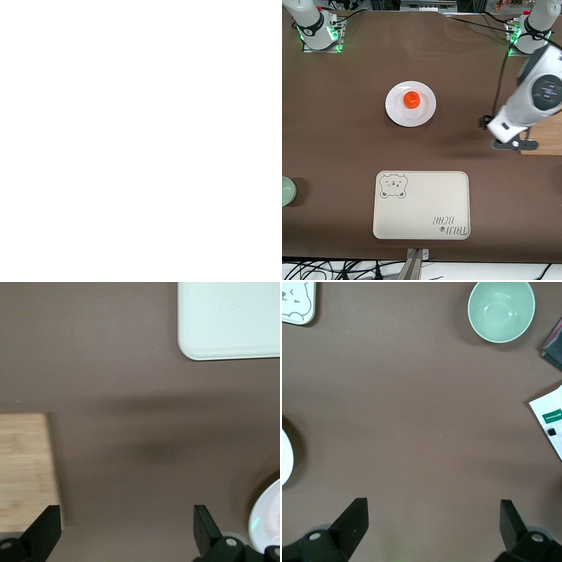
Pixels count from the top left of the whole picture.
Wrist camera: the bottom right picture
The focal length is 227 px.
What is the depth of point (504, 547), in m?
0.588
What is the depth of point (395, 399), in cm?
50.6
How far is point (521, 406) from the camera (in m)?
0.498
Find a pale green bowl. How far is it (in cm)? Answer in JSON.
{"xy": [501, 310], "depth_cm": 44.4}
